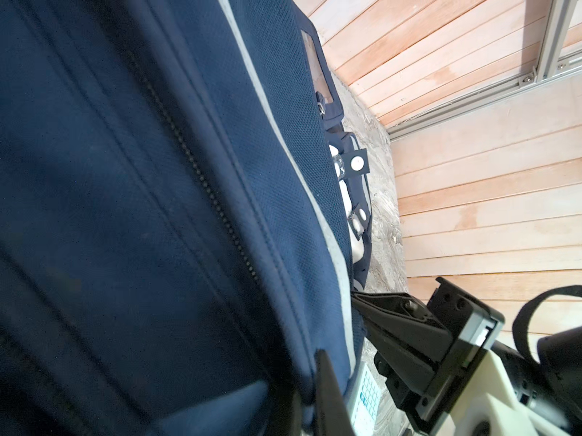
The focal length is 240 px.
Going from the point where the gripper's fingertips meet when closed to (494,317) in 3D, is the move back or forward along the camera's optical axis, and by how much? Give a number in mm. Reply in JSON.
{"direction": "forward", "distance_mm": 61}

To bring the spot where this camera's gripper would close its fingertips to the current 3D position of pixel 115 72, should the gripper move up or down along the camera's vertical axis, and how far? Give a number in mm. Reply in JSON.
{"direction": "up", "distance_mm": 85}

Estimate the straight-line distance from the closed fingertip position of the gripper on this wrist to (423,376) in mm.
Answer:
118

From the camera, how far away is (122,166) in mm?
64

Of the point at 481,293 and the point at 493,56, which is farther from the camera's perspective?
the point at 481,293

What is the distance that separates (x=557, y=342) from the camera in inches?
6.29

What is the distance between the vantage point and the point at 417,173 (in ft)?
2.521

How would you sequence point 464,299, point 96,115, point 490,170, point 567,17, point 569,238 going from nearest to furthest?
1. point 96,115
2. point 464,299
3. point 567,17
4. point 569,238
5. point 490,170

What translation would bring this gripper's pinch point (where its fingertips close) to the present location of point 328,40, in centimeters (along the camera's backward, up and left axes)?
(-39.9, 38.4, -7.2)

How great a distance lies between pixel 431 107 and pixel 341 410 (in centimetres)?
85.3

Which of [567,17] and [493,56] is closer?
[567,17]

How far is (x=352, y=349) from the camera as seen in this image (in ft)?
0.406

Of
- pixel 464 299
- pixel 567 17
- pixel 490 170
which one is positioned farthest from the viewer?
pixel 490 170

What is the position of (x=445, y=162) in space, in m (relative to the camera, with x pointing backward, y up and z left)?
(-0.719, 0.158, -0.476)

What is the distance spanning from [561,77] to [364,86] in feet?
1.588

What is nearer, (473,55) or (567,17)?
(567,17)

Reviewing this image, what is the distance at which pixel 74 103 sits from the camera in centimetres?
6.1

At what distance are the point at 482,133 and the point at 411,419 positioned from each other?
2.504 feet

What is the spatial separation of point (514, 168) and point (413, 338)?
0.712 m

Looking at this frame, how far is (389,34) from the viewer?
0.489 meters

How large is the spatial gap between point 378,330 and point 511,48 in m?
0.722

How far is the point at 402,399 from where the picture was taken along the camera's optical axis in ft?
0.591

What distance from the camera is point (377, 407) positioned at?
1.367 feet

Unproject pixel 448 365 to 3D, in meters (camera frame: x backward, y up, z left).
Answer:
(-0.154, -0.093, -0.106)

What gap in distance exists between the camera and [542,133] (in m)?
0.582

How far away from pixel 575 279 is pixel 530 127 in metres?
0.365

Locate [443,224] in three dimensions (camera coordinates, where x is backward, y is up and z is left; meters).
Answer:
(-0.708, -0.020, -0.466)
